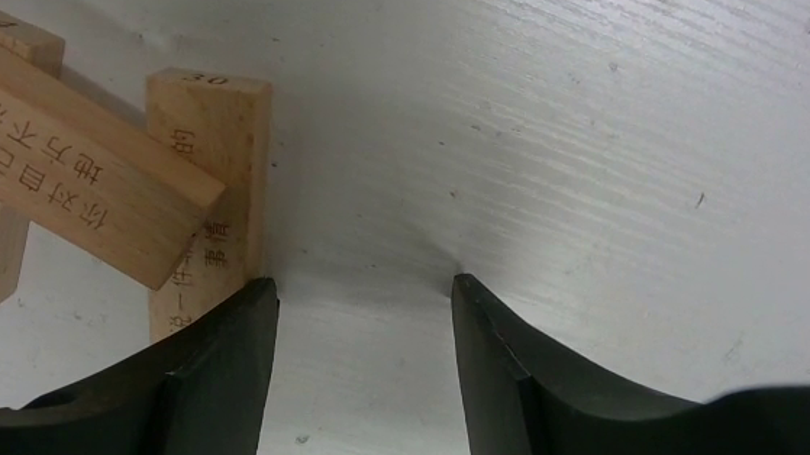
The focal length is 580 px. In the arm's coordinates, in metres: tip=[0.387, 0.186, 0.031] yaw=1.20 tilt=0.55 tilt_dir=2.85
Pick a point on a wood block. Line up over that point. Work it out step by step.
Wood block: pixel (12, 134)
Spot straight below the gripper: (364, 283)
Error right in the picture ≈ -0.064 m
Error up in the picture ≈ 0.047 m
Picture right, in the arm's axes = (cos(yaw), sin(yaw)) = (cos(1.20), sin(1.20)) = (0.362, 0.932)
Picture up, in the arm's axes = (-sin(yaw), cos(yaw)) = (-0.932, 0.362)
Move = error right * picture right + error up * picture up = -0.064 * (0.362, 0.932) + 0.047 * (-0.932, 0.362) = (-0.067, -0.043) m
New position = tip + move = (0.387, 0.186) + (-0.067, -0.043) = (0.320, 0.143) m
Length of the move = sqrt((-0.067)^2 + (-0.043)^2) = 0.080 m
Lined up already (within 0.02 m)? 0.080 >= 0.02, so no
